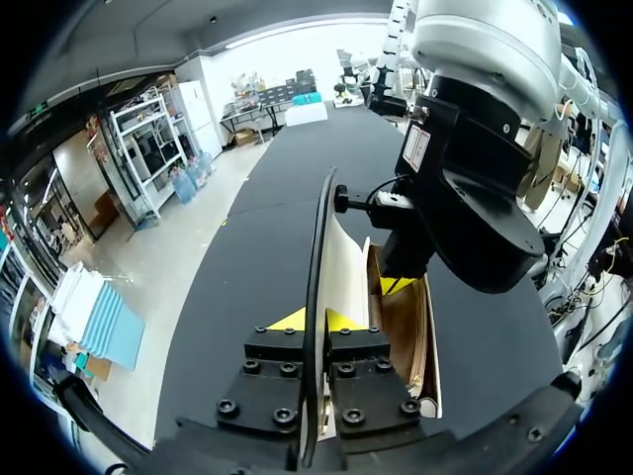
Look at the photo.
Input: Is the camera closer to the surface at (267, 63) than to the surface at (153, 256)?
Output: no
Input: Is the camera closer to the surface at (145, 279) than to the surface at (384, 100)?
Output: no
Input: Is the camera closer to the surface at (362, 202) than to the surface at (287, 61)?
Output: yes
Input: The surface at (193, 227) — depth?
Output: 2.24 m
Input: what is distance between the surface at (384, 100) and the surface at (145, 279)
Output: 2.53 m
Input: Please compute the straight-line distance between the surface at (362, 202) and the surface at (153, 256).
Output: 2.72 m
